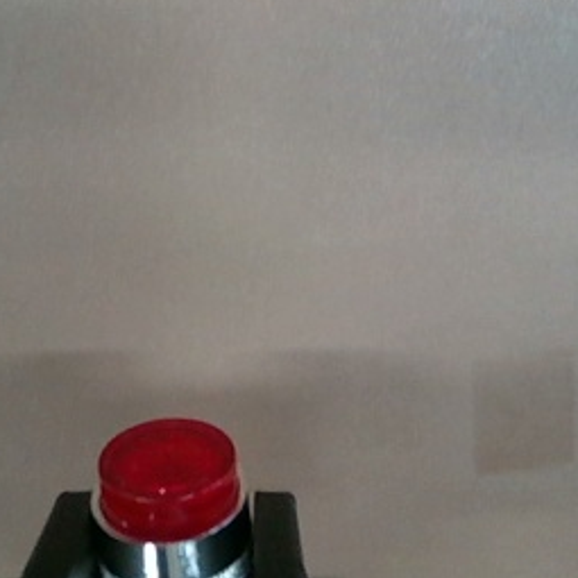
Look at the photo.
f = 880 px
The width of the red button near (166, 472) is 2.2 cm.
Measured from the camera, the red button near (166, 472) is 14.2 cm away.
